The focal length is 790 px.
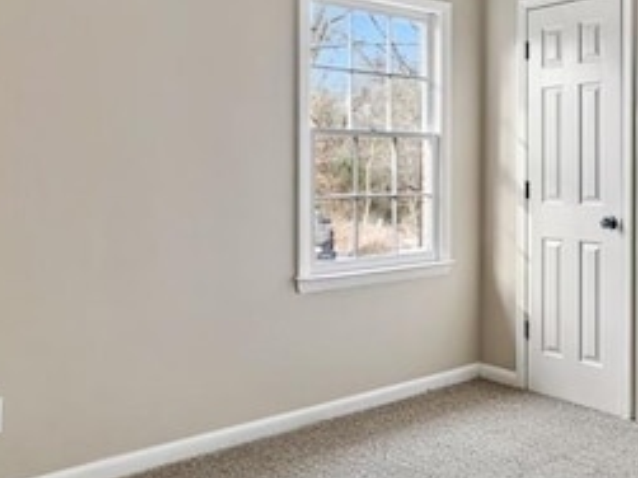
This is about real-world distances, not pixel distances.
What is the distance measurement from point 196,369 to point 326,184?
3.50 ft

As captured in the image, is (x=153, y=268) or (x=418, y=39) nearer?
(x=153, y=268)

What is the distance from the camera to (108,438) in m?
3.49

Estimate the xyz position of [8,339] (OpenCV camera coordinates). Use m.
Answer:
(-1.09, 0.35, 3.25)

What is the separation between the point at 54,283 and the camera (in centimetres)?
332

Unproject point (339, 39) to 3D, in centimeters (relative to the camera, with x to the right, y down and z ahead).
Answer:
(11, -103, 406)

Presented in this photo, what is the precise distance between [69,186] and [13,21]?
64 centimetres

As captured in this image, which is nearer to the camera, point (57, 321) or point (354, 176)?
point (57, 321)

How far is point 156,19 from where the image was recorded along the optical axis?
3.43 metres

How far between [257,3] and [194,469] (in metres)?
2.04

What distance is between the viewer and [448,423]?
12.7ft

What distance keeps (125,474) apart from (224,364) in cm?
57

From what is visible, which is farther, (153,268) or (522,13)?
(522,13)

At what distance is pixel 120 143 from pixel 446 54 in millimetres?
1867

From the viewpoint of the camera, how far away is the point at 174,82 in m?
3.50

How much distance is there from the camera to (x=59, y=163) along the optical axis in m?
3.28

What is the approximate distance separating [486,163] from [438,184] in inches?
13.4

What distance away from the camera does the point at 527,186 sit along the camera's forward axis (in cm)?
426

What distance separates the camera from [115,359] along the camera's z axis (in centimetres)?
349

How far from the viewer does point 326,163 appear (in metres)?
4.05

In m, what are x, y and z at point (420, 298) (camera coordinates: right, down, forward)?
(0.57, 0.33, 4.37)
